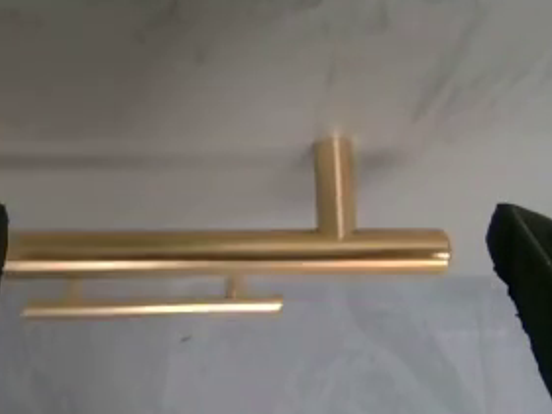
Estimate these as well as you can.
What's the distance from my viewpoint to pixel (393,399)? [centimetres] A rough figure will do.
About 56 centimetres
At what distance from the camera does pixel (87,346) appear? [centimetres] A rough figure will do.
About 53 centimetres
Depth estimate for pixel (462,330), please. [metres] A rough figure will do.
About 0.58 metres
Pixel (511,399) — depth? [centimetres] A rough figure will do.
About 58 centimetres
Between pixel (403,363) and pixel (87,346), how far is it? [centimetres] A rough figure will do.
About 27 centimetres
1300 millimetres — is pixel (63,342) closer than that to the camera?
Yes
